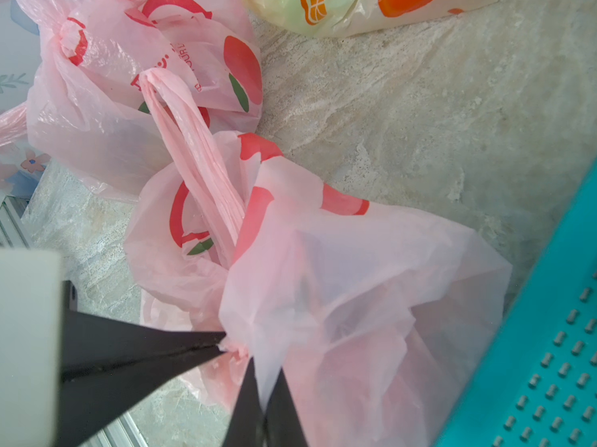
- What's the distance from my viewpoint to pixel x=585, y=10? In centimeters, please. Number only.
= 21.3
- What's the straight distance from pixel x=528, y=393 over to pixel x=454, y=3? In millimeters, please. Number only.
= 267
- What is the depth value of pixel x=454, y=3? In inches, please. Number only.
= 8.7
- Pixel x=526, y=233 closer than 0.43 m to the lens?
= Yes.
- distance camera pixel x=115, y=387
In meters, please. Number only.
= 0.095
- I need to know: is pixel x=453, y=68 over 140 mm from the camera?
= Yes.
